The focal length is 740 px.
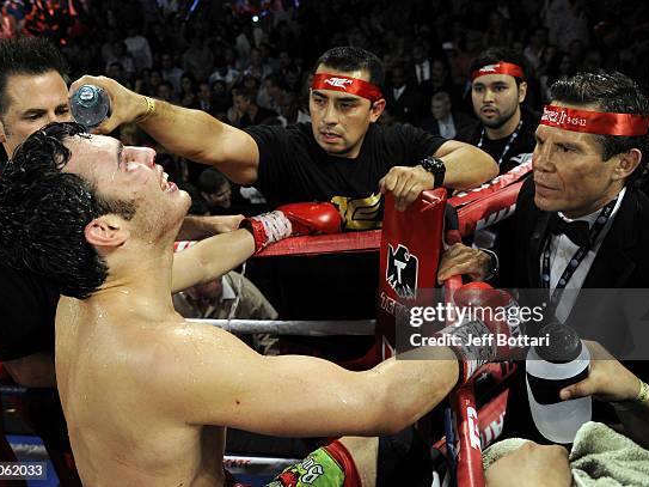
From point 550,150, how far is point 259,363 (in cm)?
114

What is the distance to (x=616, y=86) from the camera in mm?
2111

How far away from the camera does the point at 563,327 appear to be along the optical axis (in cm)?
161

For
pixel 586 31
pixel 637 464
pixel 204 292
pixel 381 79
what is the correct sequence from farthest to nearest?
pixel 586 31 > pixel 204 292 > pixel 381 79 > pixel 637 464

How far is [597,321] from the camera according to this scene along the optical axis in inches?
82.0

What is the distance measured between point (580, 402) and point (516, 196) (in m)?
0.95

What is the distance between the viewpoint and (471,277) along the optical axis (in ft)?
6.58

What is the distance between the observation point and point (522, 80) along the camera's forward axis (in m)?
4.16

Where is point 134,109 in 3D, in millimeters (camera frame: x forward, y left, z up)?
(2082, 536, 378)

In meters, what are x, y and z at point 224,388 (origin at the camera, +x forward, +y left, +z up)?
(1.51, 0.21, -0.30)

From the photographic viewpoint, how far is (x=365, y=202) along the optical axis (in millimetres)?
2577

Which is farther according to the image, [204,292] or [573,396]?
[204,292]

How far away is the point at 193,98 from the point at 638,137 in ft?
25.8

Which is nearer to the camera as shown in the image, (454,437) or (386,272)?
(454,437)

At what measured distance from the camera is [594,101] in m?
2.09

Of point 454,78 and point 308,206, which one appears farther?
point 454,78

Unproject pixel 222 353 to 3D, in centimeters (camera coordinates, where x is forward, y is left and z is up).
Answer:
(153, 21, -23)

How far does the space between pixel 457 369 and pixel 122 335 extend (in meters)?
0.73

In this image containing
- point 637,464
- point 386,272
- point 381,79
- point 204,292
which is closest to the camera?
point 637,464

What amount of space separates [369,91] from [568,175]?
3.06ft

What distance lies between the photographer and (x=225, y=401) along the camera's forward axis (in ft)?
4.96

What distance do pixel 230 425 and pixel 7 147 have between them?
1471 millimetres

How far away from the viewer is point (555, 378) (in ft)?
5.26
